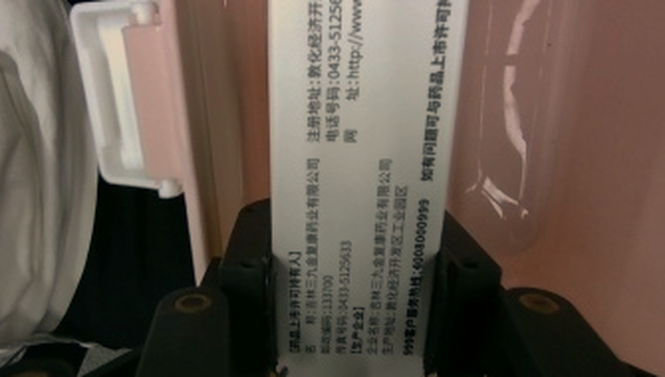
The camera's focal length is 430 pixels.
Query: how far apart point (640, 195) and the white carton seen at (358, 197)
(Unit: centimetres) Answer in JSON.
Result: {"value_cm": 14}
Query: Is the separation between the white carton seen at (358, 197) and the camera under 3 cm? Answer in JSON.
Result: {"value": false}
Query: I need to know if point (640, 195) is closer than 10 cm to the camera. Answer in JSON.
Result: {"value": false}
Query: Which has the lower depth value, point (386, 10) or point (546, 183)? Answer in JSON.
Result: {"value": "point (386, 10)"}
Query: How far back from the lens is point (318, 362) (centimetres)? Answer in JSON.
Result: {"value_cm": 9}
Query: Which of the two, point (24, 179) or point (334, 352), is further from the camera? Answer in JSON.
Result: {"value": "point (24, 179)"}
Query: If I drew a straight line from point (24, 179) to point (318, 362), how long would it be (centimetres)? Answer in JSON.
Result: {"value_cm": 24}
